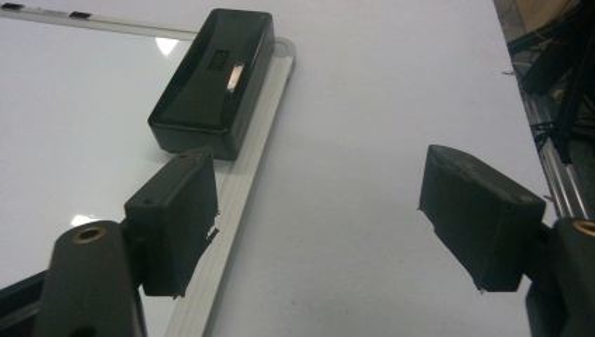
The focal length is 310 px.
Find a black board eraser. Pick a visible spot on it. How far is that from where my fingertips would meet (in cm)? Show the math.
Where the fingertips would meet: at (321, 186), depth ≈ 11.2 cm
Black board eraser: at (201, 115), depth ≈ 17.5 cm
Ahead = object depth - fingertip depth = 17.5 - 11.2 = 6.3 cm
Right of the fingertips ≈ -6.4 cm
Down from the fingertips ≈ -3.7 cm
Total distance = sqrt(ahead^2 + right^2 + down^2) = sqrt(6.3^2 + (-6.4)^2 + (-3.7)^2) = 9.7 cm
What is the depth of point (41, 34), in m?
0.267
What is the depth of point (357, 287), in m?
0.158
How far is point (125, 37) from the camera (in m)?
0.266
